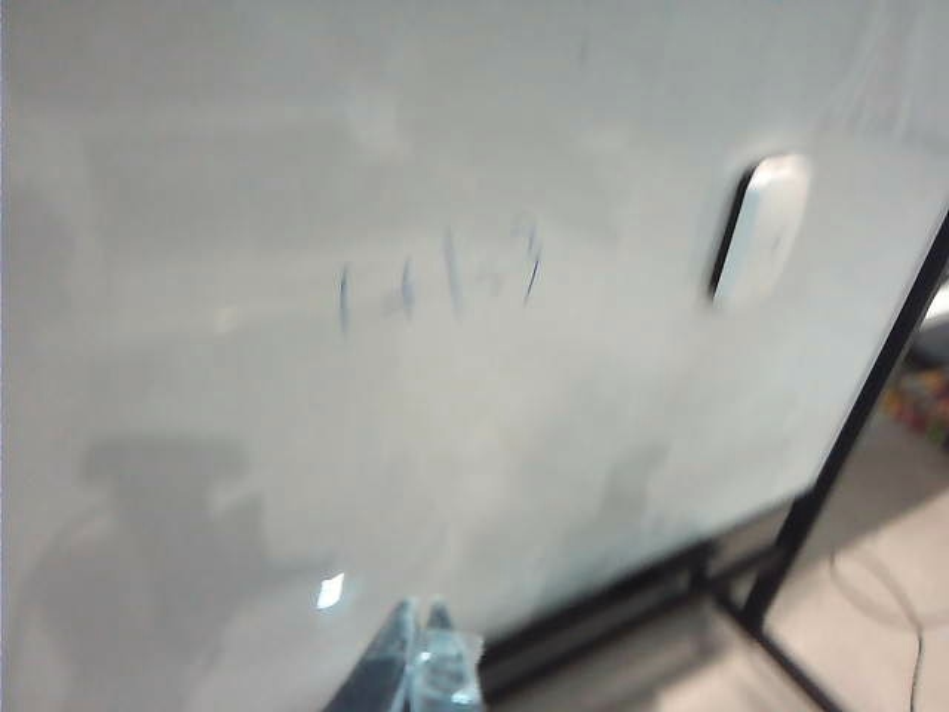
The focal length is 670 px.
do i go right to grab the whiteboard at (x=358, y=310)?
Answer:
No.
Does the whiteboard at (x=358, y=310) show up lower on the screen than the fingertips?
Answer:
No.
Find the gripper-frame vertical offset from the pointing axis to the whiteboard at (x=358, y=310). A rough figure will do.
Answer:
In gripper coordinates, the vertical correction needed to align with the whiteboard at (x=358, y=310) is 10 cm down.
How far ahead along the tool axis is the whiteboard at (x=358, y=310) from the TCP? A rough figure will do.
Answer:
Along the gripper's pointing direction, the whiteboard at (x=358, y=310) lies ahead of the fingertips by 31 cm.
